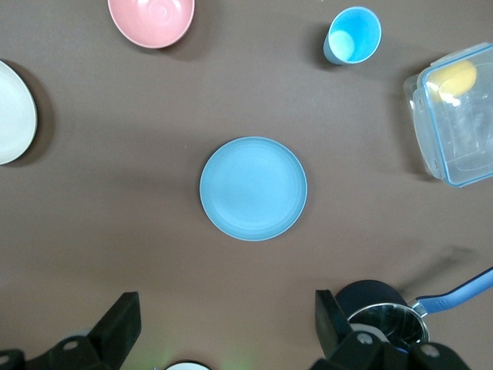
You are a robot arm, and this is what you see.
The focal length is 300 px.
How far is the blue plate seen at (254, 188) from my fingertips in metres? 0.42 m
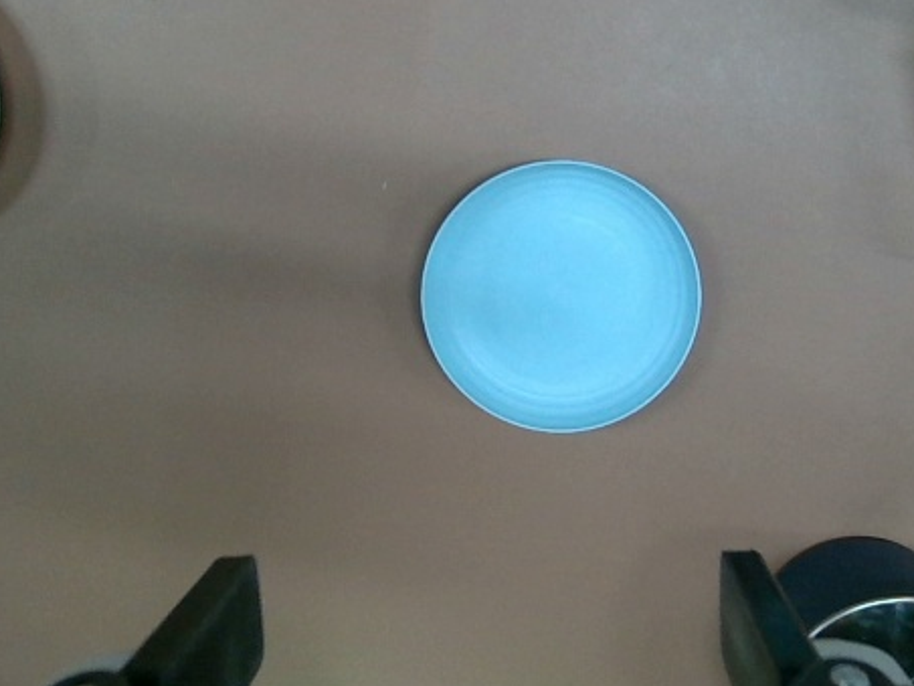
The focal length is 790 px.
How far is the blue plate seen at (561, 274) from my fingertips in metres? 0.42 m
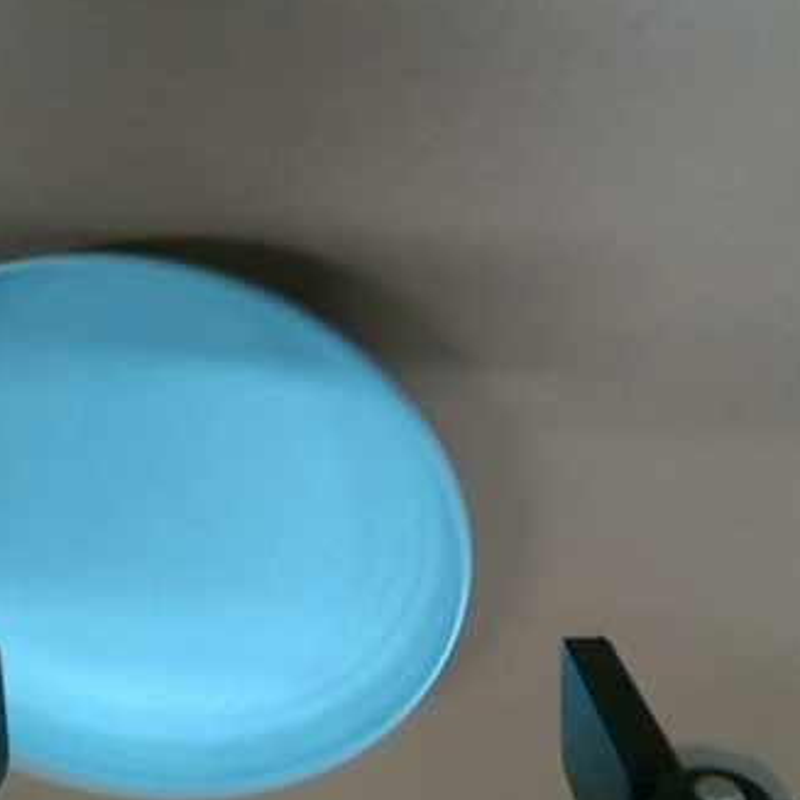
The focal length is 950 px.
How far is the blue plate seen at (123, 468) from my fingertips in metres? 0.14 m
